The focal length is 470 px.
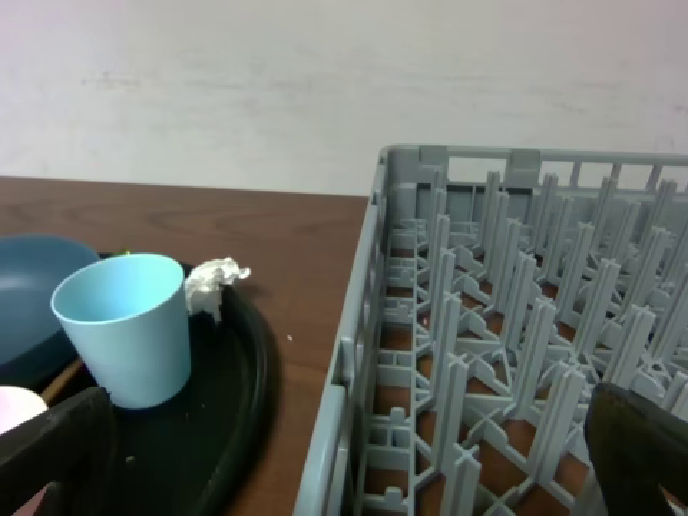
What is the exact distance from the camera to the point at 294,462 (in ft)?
0.924

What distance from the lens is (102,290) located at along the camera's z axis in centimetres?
31.7

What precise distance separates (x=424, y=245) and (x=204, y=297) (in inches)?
9.07

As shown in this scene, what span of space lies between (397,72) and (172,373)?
0.416 metres

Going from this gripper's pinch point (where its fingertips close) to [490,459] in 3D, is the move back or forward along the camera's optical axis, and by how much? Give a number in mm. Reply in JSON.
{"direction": "forward", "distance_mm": 177}

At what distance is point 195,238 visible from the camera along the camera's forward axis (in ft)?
1.739

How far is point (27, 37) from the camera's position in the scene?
0.597 meters

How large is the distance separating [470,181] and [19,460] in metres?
0.470

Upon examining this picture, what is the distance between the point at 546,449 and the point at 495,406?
0.178ft

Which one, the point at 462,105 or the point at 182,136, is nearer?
the point at 462,105

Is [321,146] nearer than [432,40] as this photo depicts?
No

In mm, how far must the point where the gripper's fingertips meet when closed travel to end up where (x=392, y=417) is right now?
206

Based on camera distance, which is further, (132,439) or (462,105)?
(462,105)

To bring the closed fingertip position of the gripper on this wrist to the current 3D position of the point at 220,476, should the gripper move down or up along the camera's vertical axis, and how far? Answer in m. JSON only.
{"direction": "down", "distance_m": 0.090}

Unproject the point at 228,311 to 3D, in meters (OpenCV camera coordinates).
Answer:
(-0.094, 0.044, 0.383)

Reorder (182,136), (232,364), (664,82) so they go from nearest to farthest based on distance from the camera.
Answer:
(232,364) < (664,82) < (182,136)

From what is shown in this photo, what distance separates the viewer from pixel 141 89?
0.606m

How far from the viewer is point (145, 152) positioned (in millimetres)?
649

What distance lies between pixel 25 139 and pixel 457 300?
2.268 ft

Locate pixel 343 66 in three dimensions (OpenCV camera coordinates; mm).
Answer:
(0, -227, 551)

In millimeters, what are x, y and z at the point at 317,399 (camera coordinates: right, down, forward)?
(-18, 98, 324)

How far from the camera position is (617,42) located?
0.494m

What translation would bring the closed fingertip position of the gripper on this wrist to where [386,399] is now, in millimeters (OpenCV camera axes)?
(27, 59, 213)

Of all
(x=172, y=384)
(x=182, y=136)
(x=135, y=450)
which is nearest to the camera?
(x=135, y=450)

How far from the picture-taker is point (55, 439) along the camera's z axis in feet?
0.245

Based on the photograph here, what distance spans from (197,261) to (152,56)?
0.288 meters

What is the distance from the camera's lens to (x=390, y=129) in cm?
57.8
